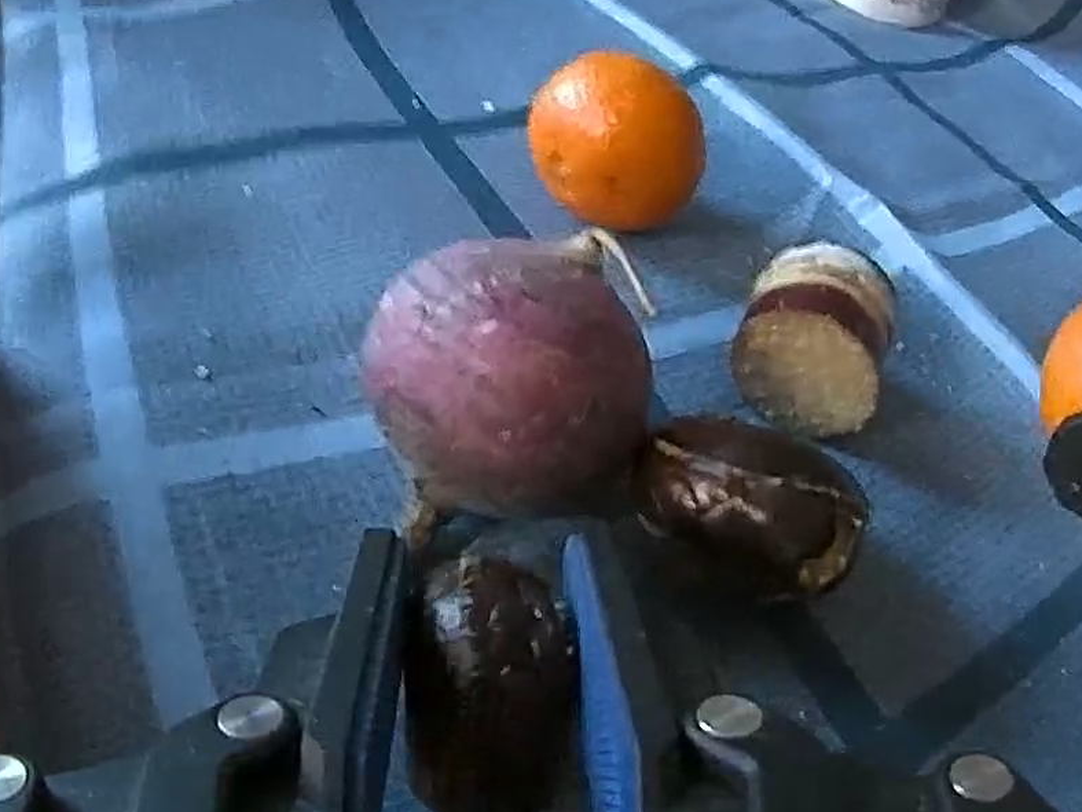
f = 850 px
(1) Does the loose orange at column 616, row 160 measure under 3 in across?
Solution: Yes
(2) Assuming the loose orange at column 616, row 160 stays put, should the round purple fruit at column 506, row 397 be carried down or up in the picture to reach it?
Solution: up
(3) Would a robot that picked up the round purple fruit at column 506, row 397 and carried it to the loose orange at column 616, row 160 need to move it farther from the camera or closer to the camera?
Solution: farther
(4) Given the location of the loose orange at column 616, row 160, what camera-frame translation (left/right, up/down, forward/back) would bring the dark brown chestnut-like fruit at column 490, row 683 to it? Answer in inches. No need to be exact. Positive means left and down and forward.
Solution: (-1, -3, +4)
